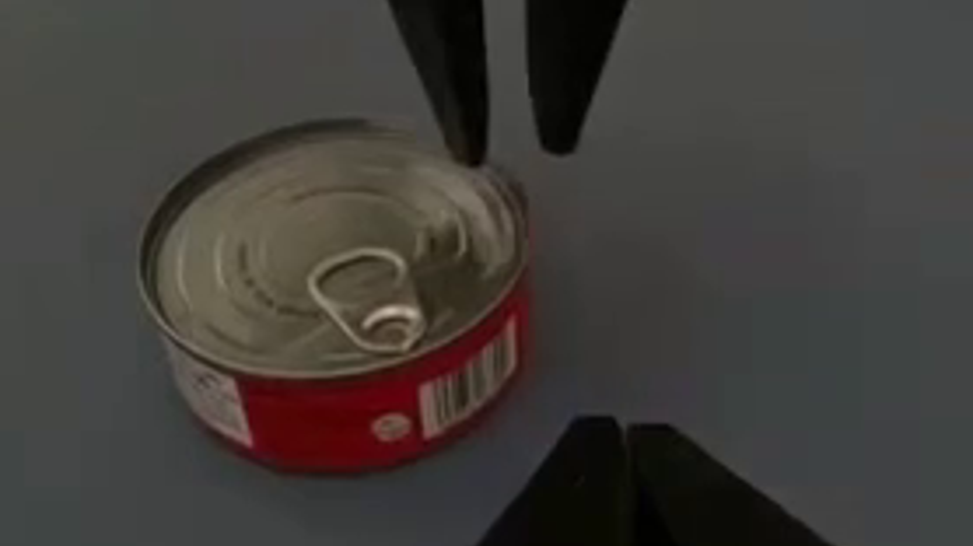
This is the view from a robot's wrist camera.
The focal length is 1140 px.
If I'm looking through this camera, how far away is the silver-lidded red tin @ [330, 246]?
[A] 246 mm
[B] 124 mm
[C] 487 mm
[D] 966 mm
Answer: A
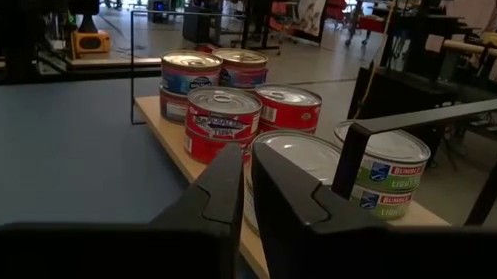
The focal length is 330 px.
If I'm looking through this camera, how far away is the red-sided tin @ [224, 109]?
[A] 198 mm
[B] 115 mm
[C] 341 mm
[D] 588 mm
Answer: C
